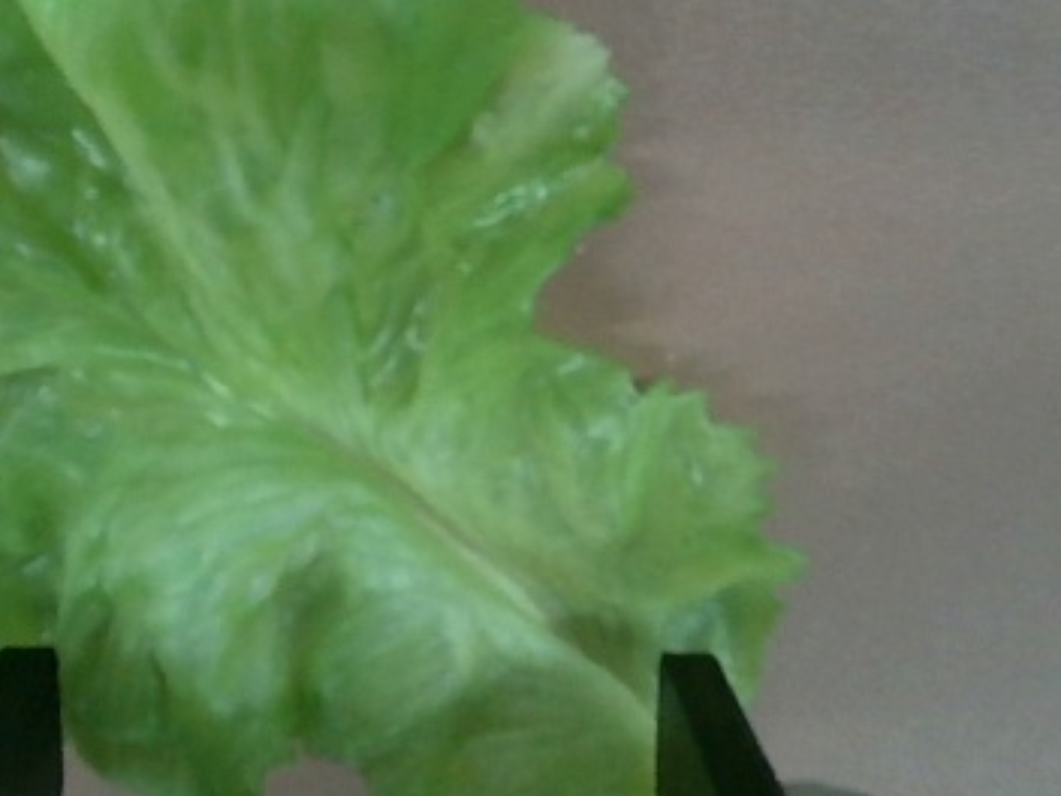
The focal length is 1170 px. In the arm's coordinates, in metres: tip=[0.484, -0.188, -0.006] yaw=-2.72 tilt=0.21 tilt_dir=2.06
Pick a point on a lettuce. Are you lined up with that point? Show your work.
Lettuce: at (79, 233)
Where the gripper would land: (367, 691)
Error right in the picture ≈ -0.028 m
Error up in the picture ≈ 0.073 m
Picture right, in the arm's axes = (cos(yaw), sin(yaw)) = (cos(-2.72), sin(-2.72)) = (-0.912, -0.409)
Picture up, in the arm's axes = (-sin(yaw), cos(yaw)) = (0.409, -0.912)
Move = error right * picture right + error up * picture up = -0.028 * (-0.912, -0.409) + 0.073 * (0.409, -0.912) = (0.055, -0.055) m
Goal = tip + move = (0.484, -0.188) + (0.055, -0.055) = (0.539, -0.243) m
Length of the move = sqrt(0.055^2 + (-0.055)^2) = 0.078 m
Lined up (within 0.02 m)? 0.078 >= 0.02, so no
